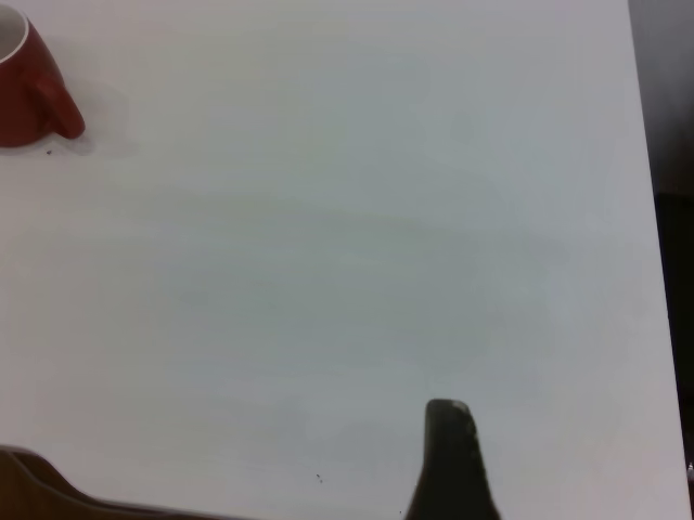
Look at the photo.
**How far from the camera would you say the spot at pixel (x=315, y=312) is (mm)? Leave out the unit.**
504

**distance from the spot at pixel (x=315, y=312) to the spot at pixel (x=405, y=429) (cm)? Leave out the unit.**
11.0

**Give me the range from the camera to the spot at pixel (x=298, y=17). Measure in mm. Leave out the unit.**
652

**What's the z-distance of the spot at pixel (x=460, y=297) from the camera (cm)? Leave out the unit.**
51.5

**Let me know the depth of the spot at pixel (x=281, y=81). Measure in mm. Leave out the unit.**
612

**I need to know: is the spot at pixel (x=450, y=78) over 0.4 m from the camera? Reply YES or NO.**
YES.

